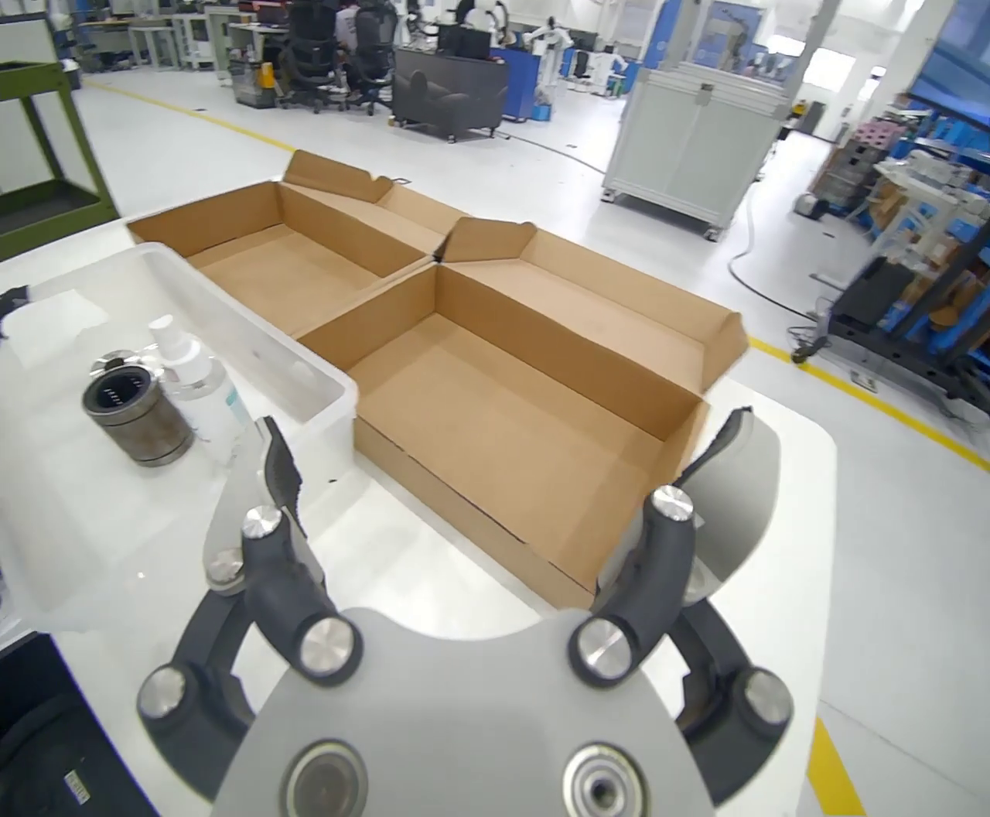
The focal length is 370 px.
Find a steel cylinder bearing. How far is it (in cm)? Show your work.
Pixel: (136, 417)
Endpoints: (100, 374), (179, 455)
Apparent span = √((179 - 100)² + (455 - 374)²) = 113 px
Actual span ≈ 8.4 cm
Depth = focal length × actual span / apparent span = 370 × 8.4 / 113 = 27.5 cm
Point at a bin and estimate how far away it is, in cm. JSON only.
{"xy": [256, 340], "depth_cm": 30.7}
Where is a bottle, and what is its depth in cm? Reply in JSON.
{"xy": [198, 381], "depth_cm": 24.3}
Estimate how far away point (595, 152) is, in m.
3.457
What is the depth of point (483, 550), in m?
0.284
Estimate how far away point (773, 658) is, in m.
0.255
